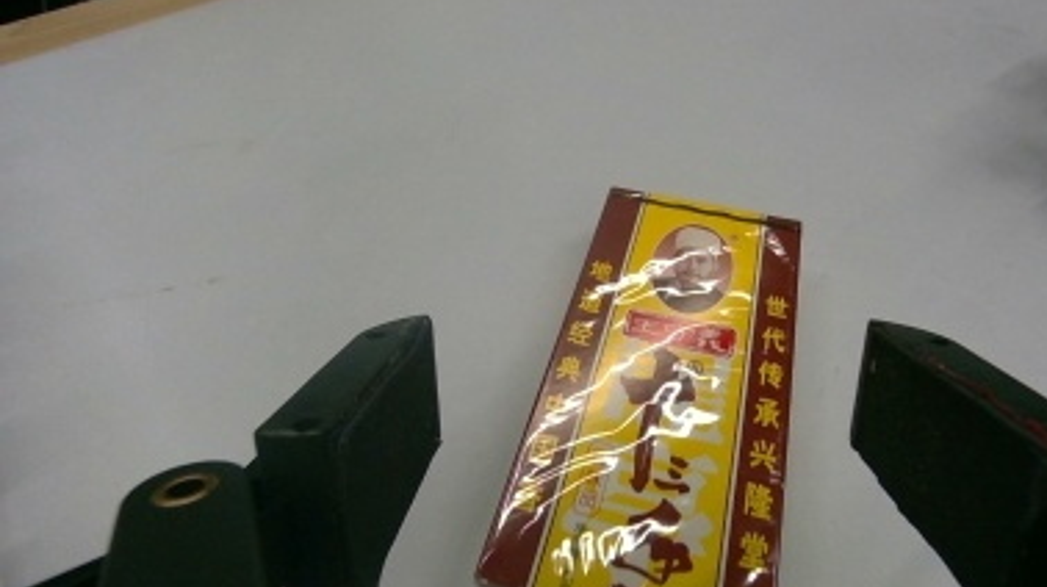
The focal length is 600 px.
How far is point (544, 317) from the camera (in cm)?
18.5
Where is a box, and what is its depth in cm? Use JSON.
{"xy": [630, 555], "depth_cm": 12.0}
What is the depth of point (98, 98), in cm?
24.9
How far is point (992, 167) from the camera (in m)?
0.23
